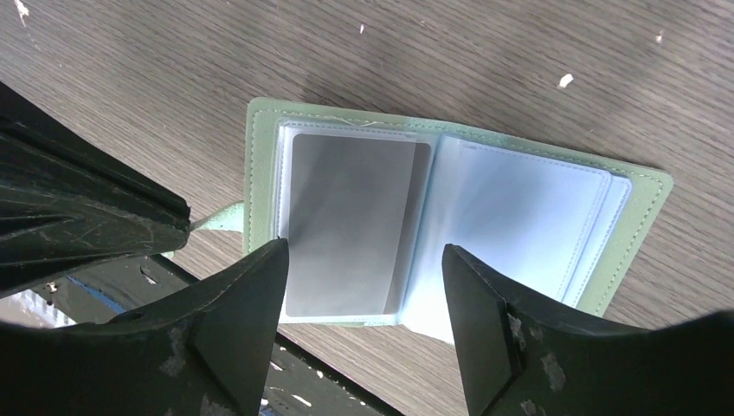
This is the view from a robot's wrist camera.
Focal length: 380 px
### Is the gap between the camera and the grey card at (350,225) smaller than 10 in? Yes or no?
Yes

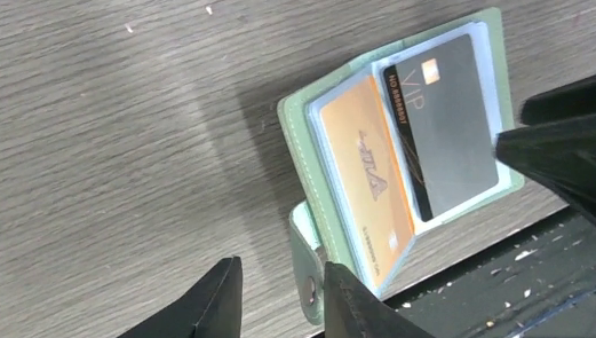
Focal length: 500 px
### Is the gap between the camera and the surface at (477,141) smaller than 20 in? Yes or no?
Yes

